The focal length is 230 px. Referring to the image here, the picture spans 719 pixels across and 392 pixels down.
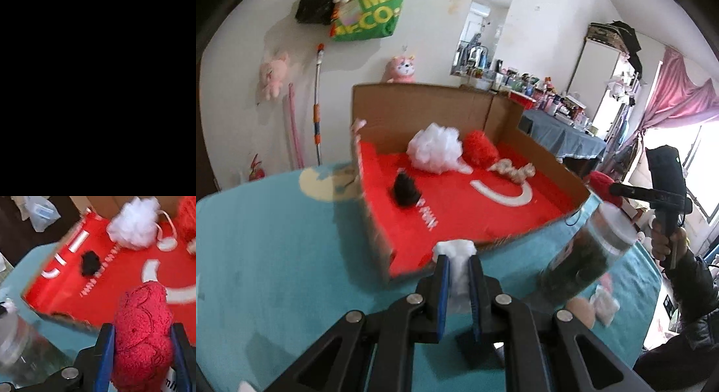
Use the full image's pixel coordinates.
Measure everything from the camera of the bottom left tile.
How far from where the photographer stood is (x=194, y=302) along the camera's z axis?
24.0 cm

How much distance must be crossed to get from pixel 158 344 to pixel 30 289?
339 mm

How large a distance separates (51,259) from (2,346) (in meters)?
0.288

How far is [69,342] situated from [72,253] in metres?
0.200

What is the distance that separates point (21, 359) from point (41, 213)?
1414 mm

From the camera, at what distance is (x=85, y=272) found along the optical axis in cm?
41.1

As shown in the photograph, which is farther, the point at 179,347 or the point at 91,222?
the point at 91,222

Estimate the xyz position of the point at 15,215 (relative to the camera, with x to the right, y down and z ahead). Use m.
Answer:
(-0.597, -0.525, 1.441)

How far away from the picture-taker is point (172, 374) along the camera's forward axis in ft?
0.318

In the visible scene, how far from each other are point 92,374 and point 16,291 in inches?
23.26

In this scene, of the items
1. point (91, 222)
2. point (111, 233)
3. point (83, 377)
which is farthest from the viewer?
point (91, 222)

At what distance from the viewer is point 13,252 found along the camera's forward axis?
145.1cm

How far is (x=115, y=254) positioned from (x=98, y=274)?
2.19 inches

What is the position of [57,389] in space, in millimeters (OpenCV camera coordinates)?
(-15, 33, 73)

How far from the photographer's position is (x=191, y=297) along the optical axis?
0.813 feet

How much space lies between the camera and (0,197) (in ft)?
4.427

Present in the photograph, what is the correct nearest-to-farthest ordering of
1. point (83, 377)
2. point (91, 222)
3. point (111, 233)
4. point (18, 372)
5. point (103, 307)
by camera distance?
point (83, 377) < point (18, 372) < point (103, 307) < point (111, 233) < point (91, 222)

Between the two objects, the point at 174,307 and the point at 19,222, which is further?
the point at 19,222

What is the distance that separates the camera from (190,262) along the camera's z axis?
0.947 ft

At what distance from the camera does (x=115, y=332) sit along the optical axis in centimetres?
11.8

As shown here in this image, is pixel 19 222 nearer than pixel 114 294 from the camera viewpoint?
No

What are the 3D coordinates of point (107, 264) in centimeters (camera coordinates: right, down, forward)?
(1.8, -5.4, 41.4)

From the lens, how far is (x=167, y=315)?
0.372 feet
